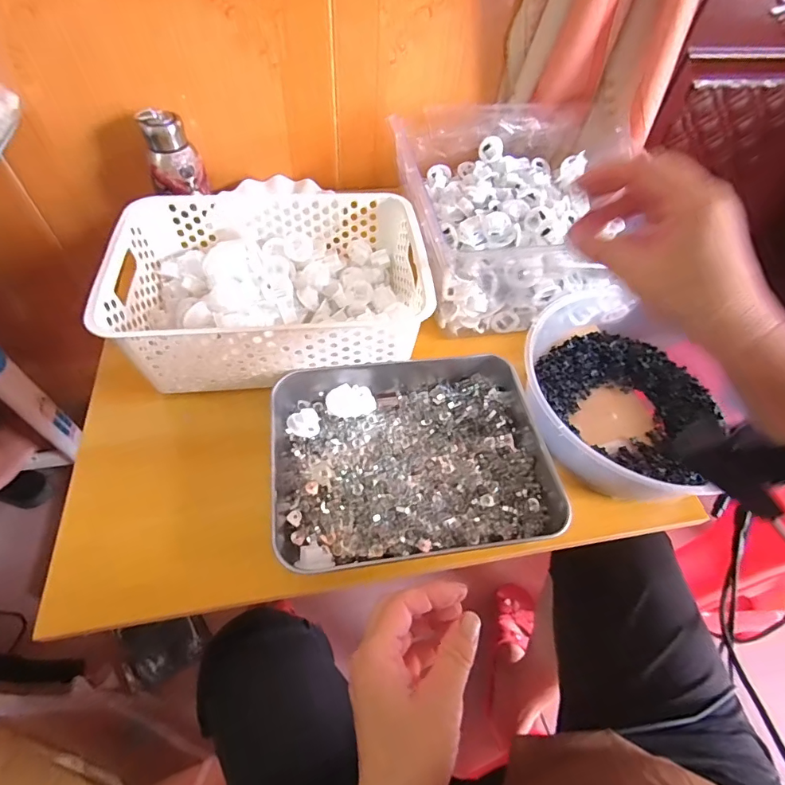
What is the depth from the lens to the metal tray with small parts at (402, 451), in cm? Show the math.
Edges: (272, 506), (570, 506)
Real span parallel to the image plane: about 29.2 cm
Span in pixels = 570 - 272 = 298 px
Focal length: about 450 px
Distance = focal length * real span / span in pixels = 450 * 29.2 / 298 = 44.1 cm
